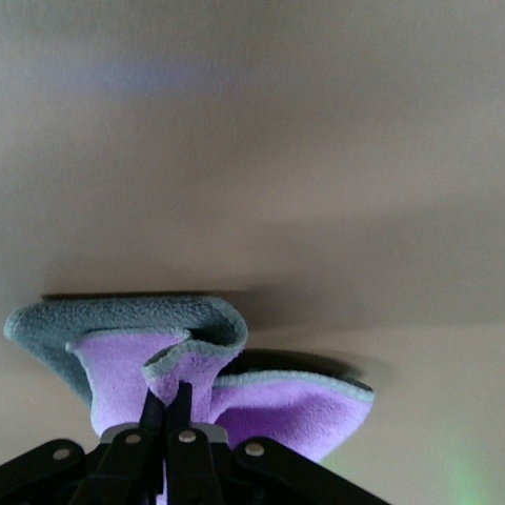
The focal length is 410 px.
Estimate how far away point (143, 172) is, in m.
0.127
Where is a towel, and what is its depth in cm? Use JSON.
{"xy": [115, 347], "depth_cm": 17.6}
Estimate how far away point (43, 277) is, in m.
0.171
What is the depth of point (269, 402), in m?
0.184
